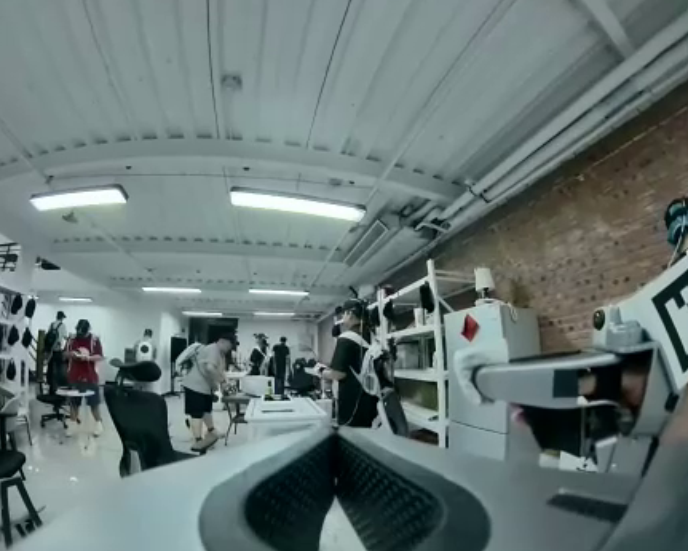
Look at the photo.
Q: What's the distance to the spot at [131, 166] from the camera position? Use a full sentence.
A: The camera is separated from the spot at [131, 166] by 1.7 m.
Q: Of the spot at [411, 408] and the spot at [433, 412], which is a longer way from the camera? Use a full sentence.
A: Between the spot at [433, 412] and the spot at [411, 408], the one that lies farther from the camera is the spot at [411, 408].
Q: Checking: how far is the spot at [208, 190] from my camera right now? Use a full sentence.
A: The depth at the spot at [208, 190] is 2.3 m.
